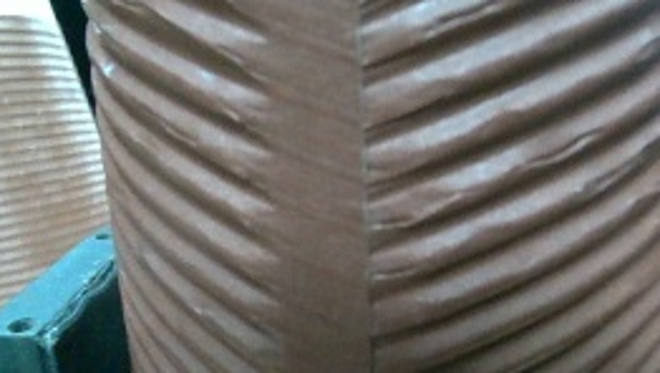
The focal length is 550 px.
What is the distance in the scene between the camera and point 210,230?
0.051 m

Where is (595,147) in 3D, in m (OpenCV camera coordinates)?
(0.025, -0.004, 0.050)

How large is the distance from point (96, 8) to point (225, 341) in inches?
1.39

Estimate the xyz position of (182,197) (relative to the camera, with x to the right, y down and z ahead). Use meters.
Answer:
(-0.014, 0.001, 0.052)

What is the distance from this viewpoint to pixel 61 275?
78mm

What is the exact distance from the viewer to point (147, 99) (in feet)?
0.172

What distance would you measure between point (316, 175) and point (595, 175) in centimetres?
2.6

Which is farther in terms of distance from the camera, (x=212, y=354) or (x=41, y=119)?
(x=41, y=119)

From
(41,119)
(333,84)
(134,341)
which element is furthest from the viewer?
(41,119)

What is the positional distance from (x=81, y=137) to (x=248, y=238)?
174 millimetres

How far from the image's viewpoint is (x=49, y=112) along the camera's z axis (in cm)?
19.1

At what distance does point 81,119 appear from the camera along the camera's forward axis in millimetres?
202

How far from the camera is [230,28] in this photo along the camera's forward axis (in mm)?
46

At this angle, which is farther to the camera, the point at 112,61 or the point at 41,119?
the point at 41,119

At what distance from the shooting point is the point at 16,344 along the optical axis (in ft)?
0.214

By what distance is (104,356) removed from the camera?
2.91 inches

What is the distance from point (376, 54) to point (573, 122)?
0.76 inches

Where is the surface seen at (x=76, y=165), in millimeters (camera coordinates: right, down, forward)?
(-90, -7, 198)

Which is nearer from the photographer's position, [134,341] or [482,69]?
[482,69]

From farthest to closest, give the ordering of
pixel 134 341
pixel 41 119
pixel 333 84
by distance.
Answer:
pixel 41 119
pixel 134 341
pixel 333 84

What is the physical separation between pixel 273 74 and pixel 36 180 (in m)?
0.173

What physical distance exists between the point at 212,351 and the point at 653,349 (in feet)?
0.157

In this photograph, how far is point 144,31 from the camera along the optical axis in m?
0.051
